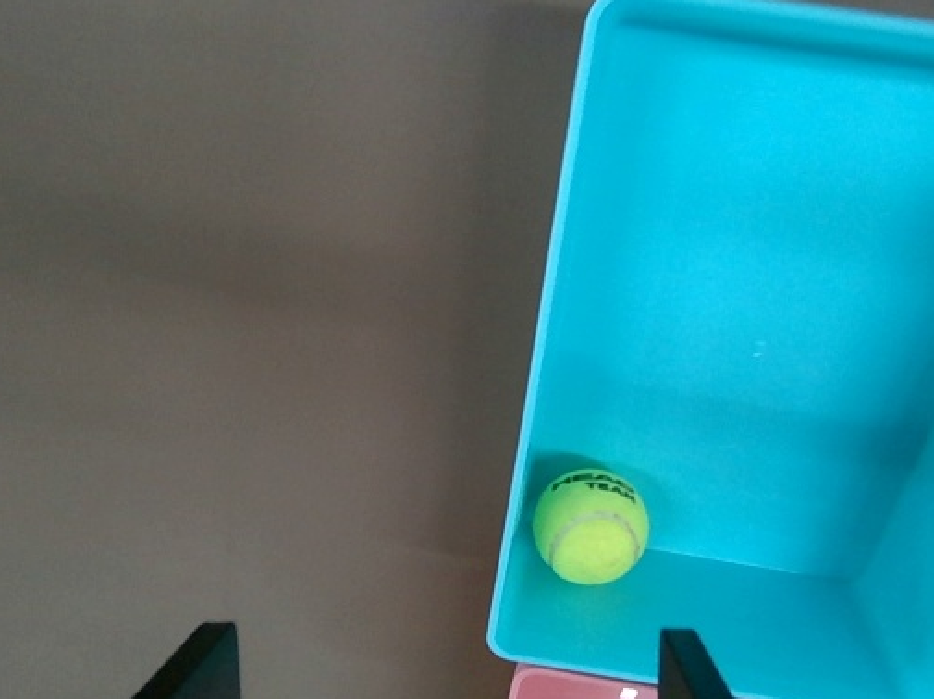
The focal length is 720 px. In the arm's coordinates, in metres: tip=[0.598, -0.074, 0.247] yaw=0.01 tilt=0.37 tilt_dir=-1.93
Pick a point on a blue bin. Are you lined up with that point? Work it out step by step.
Blue bin: at (816, 311)
Where the gripper would land: (540, 293)
Offset right in the image ~ 0.142 m
Offset up in the image ~ -0.004 m
Image right, in the arm's axes = (cos(yaw), sin(yaw)) = (cos(0.01), sin(0.01)) = (1.000, 0.010)
Image up, in the arm's axes = (-sin(yaw), cos(yaw)) = (-0.010, 1.000)
Move = offset right * image right + offset up * image up = 0.142 * (1.000, 0.010) + (-0.004) * (-0.010, 1.000) = (0.142, -0.003) m
Target = tip + move = (0.598, -0.074) + (0.142, -0.003) = (0.740, -0.077) m
Length of the move = sqrt(0.142**2 + (-0.003)**2) = 0.142 m
Lined up (within 0.02 m)? 0.142 >= 0.02, so no
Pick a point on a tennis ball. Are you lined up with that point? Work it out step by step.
Tennis ball: at (590, 524)
Where the gripper would land: (540, 293)
Offset right in the image ~ 0.033 m
Offset up in the image ~ -0.109 m
Image right, in the arm's axes = (cos(yaw), sin(yaw)) = (cos(0.01), sin(0.01)) = (1.000, 0.010)
Image up, in the arm's axes = (-sin(yaw), cos(yaw)) = (-0.010, 1.000)
Move = offset right * image right + offset up * image up = 0.033 * (1.000, 0.010) + (-0.109) * (-0.010, 1.000) = (0.034, -0.109) m
Target = tip + move = (0.598, -0.074) + (0.034, -0.109) = (0.632, -0.183) m
Length of the move = sqrt(0.034**2 + (-0.109)**2) = 0.114 m
Lined up (within 0.02 m)? 0.114 >= 0.02, so no
